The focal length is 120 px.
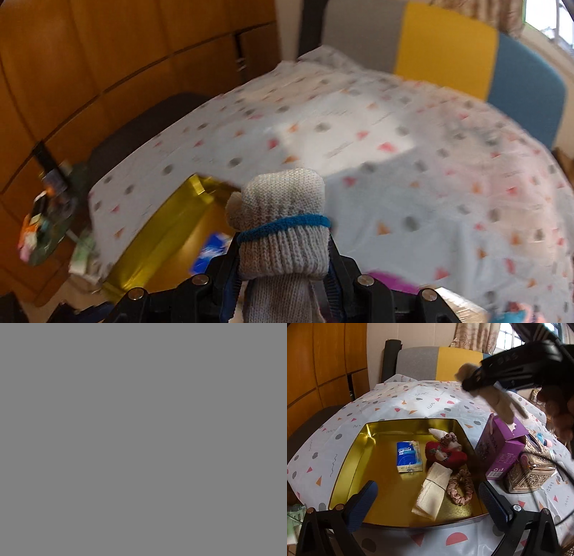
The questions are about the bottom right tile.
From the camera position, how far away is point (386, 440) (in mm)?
349

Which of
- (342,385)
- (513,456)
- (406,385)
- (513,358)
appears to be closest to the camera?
(513,358)

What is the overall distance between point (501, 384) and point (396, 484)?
27.3cm

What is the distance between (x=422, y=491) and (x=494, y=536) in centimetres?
16.9

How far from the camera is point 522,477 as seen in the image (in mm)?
190

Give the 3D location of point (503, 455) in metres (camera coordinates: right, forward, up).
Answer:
(0.143, 0.204, -0.029)

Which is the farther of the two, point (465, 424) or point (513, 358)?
point (465, 424)

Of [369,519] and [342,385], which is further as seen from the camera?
[342,385]

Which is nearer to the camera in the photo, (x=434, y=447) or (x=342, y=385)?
(x=434, y=447)

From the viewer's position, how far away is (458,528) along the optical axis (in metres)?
0.169

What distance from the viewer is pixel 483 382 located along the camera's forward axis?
0.443 feet

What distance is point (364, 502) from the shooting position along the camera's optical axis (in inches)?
2.98

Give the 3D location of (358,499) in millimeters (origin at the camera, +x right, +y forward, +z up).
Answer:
(-53, 70, -43)

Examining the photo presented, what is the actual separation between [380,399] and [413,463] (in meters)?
0.491

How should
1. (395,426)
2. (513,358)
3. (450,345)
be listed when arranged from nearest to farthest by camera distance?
1. (513,358)
2. (395,426)
3. (450,345)

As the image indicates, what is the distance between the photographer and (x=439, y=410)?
509mm

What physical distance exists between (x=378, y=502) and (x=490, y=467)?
0.784 feet

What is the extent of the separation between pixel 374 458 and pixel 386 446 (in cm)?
5.3

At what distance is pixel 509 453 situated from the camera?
201mm

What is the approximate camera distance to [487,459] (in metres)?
0.245

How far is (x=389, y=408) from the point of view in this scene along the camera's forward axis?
500 millimetres

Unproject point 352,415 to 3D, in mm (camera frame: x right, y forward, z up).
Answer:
(-370, 482, 119)

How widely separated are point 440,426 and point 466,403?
365 mm
